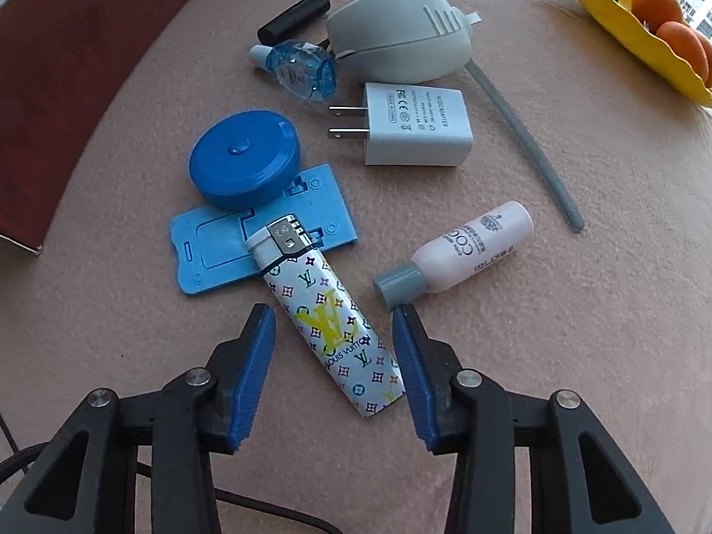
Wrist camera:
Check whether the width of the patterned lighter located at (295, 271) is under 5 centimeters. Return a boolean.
true

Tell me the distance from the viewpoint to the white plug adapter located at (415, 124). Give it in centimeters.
13.7 centimeters, roughly.

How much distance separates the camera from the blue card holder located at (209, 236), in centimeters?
Estimated at 13.8 centimeters.

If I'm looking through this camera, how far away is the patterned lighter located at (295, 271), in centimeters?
Estimated at 12.2 centimeters.

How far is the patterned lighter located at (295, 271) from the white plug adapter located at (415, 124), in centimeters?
It comes to 7.8 centimeters.

